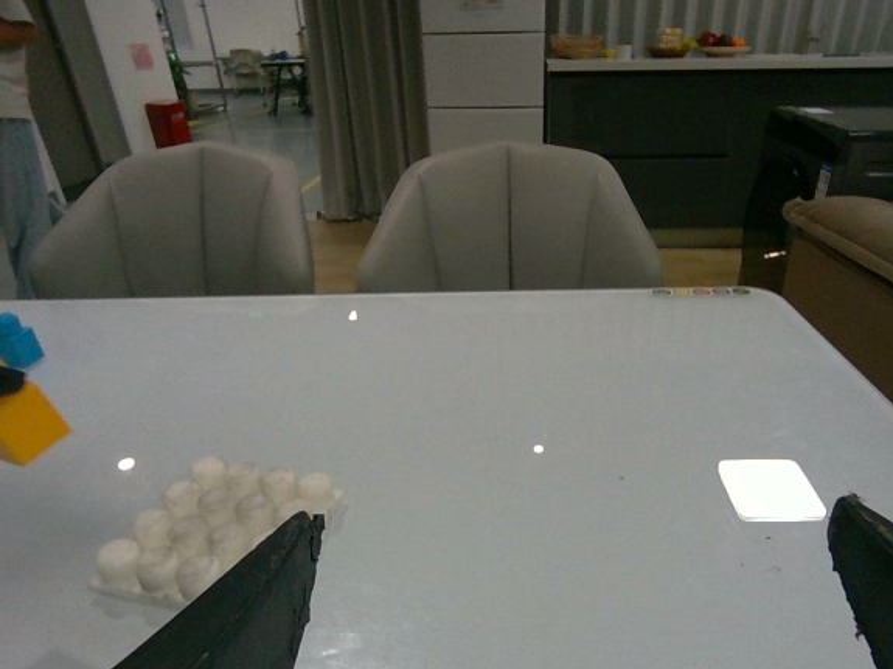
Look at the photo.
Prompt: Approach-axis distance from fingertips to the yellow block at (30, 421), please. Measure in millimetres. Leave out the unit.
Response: 216

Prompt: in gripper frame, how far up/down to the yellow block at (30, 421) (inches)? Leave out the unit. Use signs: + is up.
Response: -5.0

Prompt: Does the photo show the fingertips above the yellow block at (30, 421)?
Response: no

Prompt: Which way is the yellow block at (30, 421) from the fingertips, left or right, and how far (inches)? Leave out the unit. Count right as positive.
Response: -10.9

